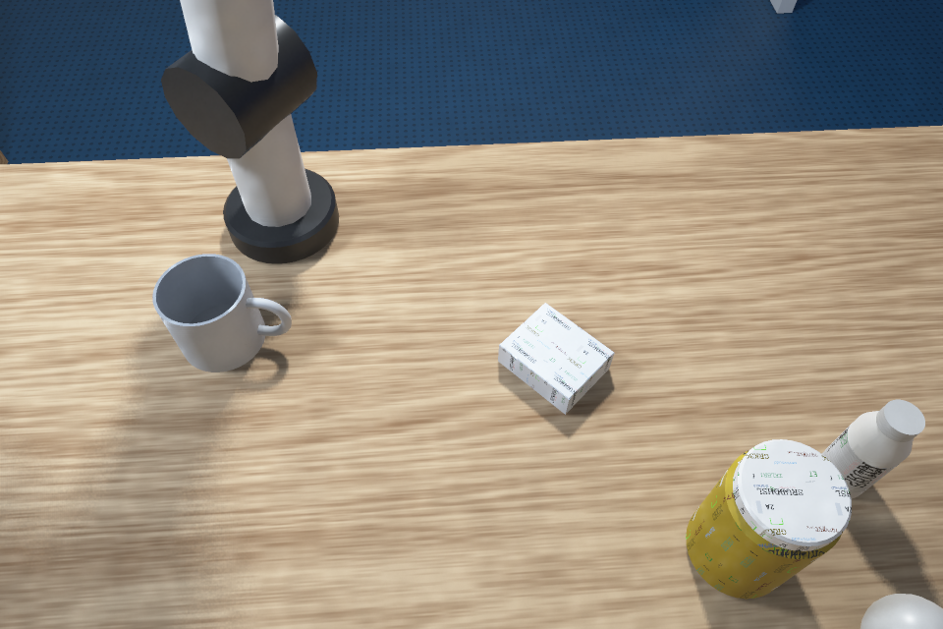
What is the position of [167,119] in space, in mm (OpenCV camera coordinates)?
(-802, -514, 1860)

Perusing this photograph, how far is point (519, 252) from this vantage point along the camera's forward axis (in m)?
0.780

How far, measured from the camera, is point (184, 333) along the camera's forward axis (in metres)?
0.635

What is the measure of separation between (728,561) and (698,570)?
55 millimetres

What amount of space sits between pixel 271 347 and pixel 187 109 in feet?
0.772

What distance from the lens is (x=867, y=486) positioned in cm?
59.9

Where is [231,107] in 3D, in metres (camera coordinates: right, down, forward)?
(-0.201, -0.173, 0.592)

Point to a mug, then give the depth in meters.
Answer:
(205, 300), 0.718 meters

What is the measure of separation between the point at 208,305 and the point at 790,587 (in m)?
0.599

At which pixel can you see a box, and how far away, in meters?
(555, 357), 0.666 meters

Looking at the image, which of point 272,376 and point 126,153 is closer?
point 272,376

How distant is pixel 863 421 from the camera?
566 millimetres

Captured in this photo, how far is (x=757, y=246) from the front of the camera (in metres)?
0.787

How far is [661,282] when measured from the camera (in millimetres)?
757

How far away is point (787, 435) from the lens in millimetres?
655

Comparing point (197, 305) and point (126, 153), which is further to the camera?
point (126, 153)

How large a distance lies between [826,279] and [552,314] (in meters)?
0.312

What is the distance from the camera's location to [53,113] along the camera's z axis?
1871 mm

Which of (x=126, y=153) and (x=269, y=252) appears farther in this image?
(x=126, y=153)
